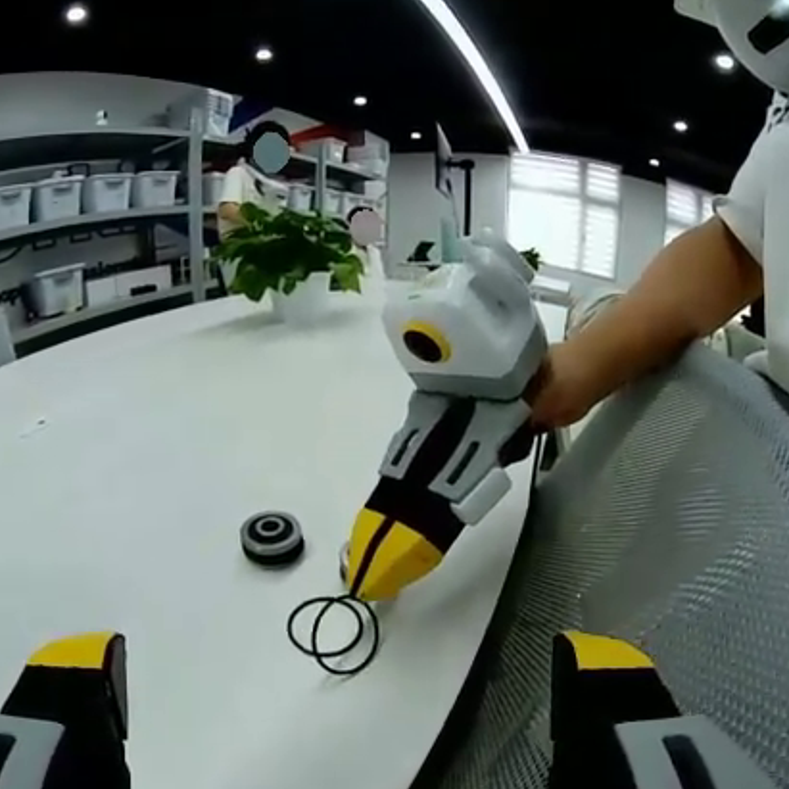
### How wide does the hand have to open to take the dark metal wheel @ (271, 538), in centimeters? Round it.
About 4 cm, judging by the image.

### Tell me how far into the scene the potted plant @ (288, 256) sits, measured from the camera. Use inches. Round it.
It's 32 in away.

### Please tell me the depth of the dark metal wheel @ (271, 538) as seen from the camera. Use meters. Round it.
0.26 m from the camera.

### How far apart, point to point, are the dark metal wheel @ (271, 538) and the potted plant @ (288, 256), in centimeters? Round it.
roughly 75 cm

